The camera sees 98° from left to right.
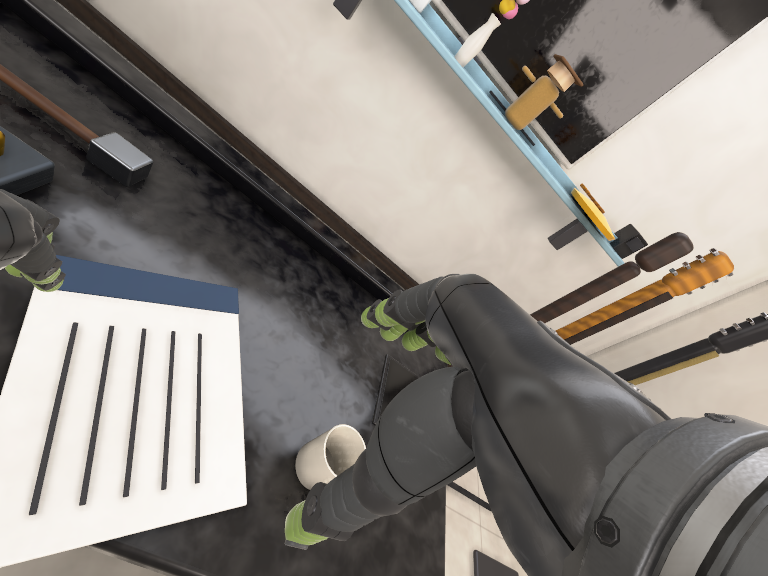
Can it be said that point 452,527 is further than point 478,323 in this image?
Yes

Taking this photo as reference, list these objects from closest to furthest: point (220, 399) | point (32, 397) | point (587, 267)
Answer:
1. point (32, 397)
2. point (220, 399)
3. point (587, 267)

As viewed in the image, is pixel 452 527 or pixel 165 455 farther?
pixel 452 527

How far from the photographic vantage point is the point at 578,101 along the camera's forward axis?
1.681 metres

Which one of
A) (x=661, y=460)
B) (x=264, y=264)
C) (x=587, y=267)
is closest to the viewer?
(x=661, y=460)

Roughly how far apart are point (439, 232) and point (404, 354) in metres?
1.577

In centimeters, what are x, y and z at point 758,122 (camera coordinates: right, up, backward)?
(190.6, 84.2, -171.4)

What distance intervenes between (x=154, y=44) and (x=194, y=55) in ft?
0.778

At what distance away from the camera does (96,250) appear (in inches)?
21.59

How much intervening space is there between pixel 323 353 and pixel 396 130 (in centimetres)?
167.6

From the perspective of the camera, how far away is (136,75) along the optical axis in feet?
2.471

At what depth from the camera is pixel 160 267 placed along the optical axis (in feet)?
1.986

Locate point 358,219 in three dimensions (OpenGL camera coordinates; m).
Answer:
(-0.183, 0.491, -2.413)

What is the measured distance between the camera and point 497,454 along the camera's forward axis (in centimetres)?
7.4

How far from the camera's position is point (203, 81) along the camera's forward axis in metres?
2.014

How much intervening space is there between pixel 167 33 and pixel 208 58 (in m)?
0.239

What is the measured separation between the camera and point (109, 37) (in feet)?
6.277

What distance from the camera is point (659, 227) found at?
211.2 cm

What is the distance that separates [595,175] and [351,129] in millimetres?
1477

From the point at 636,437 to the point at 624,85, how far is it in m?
2.149

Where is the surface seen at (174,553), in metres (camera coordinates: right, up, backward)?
(-0.261, -0.331, -0.420)

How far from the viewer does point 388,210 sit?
91.86 inches

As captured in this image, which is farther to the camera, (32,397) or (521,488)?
(32,397)
